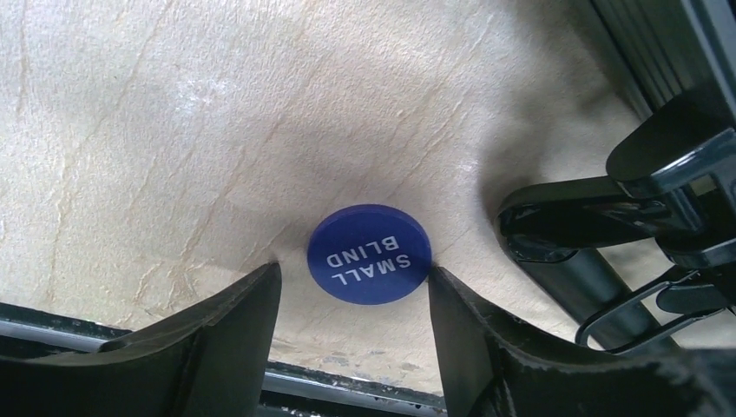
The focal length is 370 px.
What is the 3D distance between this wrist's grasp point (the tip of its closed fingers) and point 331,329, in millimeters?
38

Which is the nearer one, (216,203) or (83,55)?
(83,55)

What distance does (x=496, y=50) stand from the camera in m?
0.105

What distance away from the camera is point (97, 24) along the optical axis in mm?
101

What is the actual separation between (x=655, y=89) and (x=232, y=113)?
112 mm

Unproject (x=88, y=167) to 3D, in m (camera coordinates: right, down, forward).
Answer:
(-0.096, -0.015, 0.124)

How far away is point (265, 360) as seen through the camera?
126mm

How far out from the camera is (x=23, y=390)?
0.139ft

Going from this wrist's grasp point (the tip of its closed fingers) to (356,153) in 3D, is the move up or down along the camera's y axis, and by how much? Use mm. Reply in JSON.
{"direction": "up", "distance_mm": 43}

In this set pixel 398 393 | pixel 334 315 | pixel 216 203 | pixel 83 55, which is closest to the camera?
pixel 83 55

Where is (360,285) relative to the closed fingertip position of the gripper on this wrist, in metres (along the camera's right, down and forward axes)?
(0.003, 0.005, 0.001)

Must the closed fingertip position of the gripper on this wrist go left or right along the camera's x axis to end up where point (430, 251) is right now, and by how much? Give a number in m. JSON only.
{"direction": "right", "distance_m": 0.030}

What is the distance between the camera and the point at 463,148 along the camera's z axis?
0.399ft

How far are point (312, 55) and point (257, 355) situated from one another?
9.3 cm

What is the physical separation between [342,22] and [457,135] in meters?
0.048

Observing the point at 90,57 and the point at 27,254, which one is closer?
the point at 90,57

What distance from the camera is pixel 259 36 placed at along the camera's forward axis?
0.103 meters

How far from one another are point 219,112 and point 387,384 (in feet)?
0.506

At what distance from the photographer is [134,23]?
100 millimetres

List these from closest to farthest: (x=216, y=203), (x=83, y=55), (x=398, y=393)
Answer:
(x=83, y=55), (x=216, y=203), (x=398, y=393)

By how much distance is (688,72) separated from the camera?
65 millimetres

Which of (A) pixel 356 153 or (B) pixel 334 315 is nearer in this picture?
(A) pixel 356 153

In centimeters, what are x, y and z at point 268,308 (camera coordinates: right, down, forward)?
(-3.7, 3.4, 13.0)

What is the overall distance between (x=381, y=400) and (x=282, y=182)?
5.80 inches

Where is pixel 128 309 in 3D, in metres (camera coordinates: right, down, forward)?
(-0.108, 0.043, 0.162)

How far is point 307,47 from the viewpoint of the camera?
104 mm

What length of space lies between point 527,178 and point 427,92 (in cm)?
4.7
